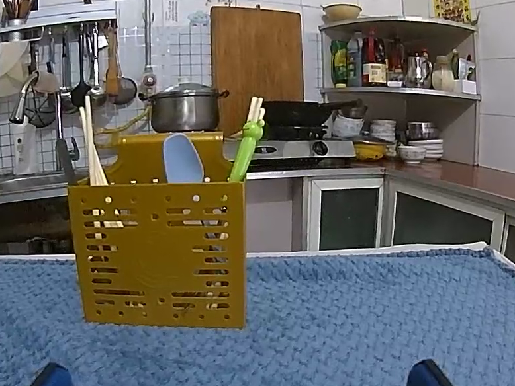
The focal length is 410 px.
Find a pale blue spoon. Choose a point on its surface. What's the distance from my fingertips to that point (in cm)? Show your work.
Where the fingertips would meet: pixel (239, 356), depth ≈ 12.9 cm
Pale blue spoon: pixel (184, 160), depth ≈ 32.8 cm
Ahead = object depth - fingertip depth = 32.8 - 12.9 = 19.9 cm
Right of the fingertips ≈ -4.4 cm
Down from the fingertips ≈ -10.5 cm
Total distance = sqrt(ahead^2 + right^2 + down^2) = sqrt(19.9^2 + (-4.4)^2 + (-10.5)^2) = 22.9 cm
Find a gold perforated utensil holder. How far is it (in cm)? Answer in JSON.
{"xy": [164, 257], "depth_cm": 33.9}
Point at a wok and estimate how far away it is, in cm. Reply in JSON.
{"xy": [303, 112], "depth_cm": 139.8}
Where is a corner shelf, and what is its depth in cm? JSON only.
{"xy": [402, 92], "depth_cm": 153.7}
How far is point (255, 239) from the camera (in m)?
1.373
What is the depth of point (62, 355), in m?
0.304
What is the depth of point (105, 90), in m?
1.475
